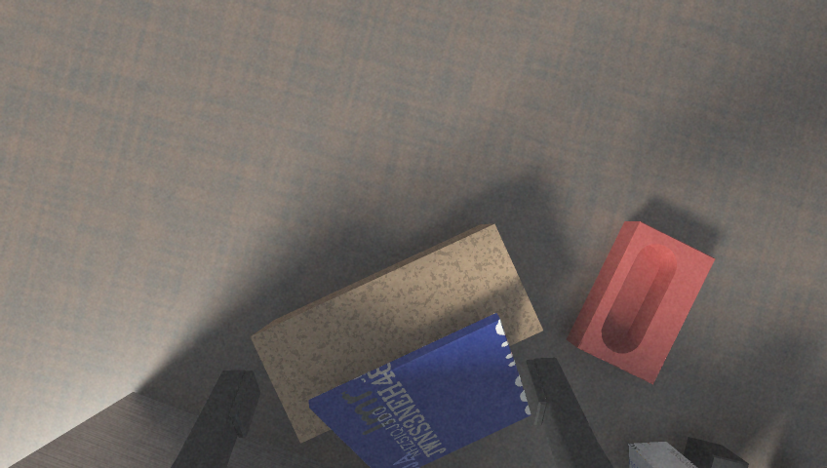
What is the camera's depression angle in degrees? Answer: 89 degrees
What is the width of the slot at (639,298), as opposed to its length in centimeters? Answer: 2.0 centimeters
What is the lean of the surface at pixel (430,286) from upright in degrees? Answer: 90 degrees
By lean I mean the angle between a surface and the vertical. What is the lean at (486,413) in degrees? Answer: 54 degrees
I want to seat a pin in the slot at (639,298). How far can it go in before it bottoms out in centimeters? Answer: 1.3 centimeters
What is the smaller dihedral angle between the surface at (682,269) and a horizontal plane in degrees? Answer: 1 degree
